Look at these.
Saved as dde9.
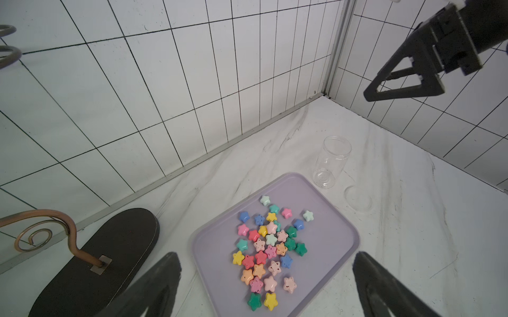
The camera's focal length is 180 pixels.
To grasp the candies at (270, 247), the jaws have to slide right.
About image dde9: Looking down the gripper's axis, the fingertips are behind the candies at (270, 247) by 175 mm.
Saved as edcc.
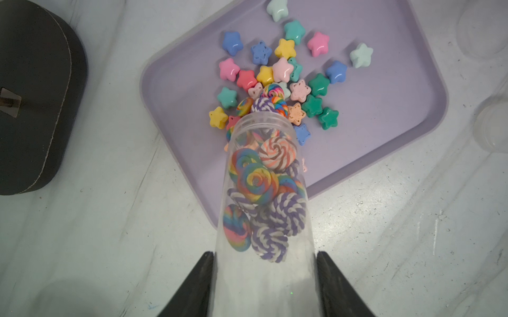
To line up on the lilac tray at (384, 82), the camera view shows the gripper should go up.
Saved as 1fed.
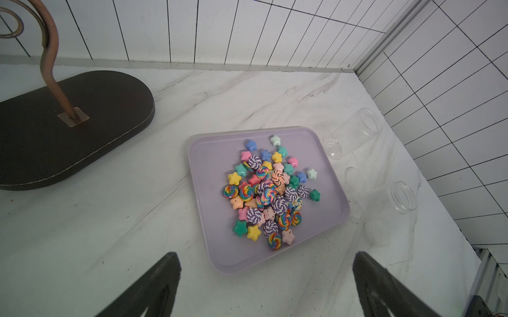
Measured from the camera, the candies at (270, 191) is 306 mm away.
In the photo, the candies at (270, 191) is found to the right of the gripper.
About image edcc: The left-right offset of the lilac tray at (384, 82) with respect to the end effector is 138 mm to the right.
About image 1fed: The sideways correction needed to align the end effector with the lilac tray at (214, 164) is 85 mm to the left.
